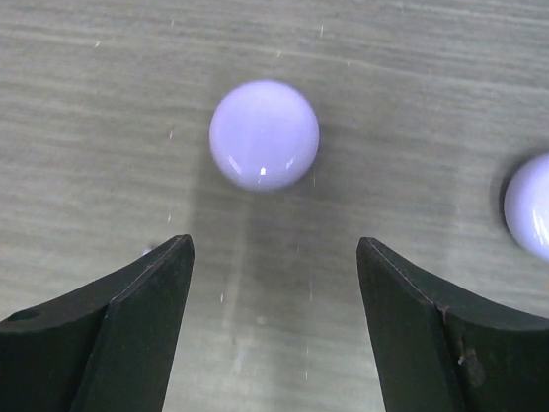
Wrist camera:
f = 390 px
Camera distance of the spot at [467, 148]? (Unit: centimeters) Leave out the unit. 18.1
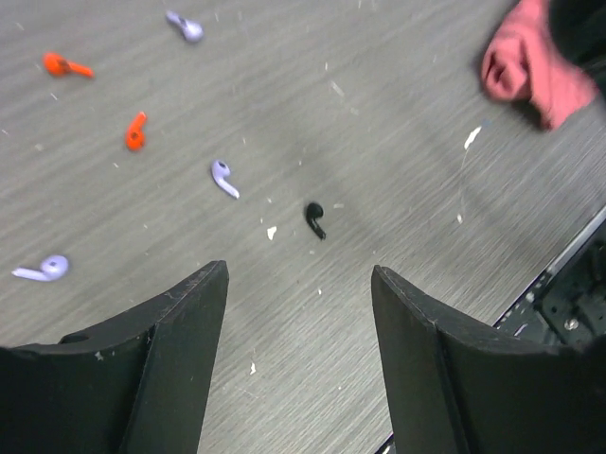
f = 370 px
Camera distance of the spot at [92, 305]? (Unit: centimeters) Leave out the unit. 26.1
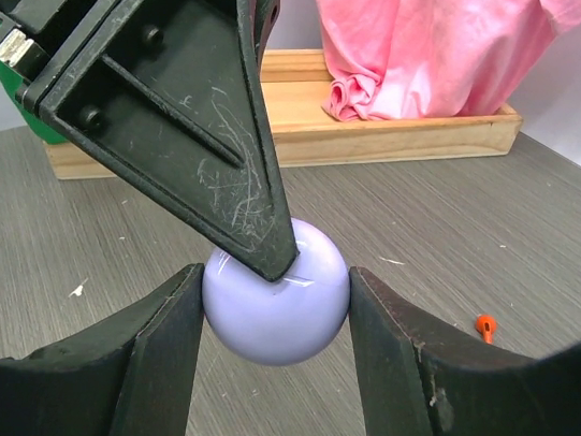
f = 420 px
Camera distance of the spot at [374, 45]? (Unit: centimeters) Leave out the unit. 63.0
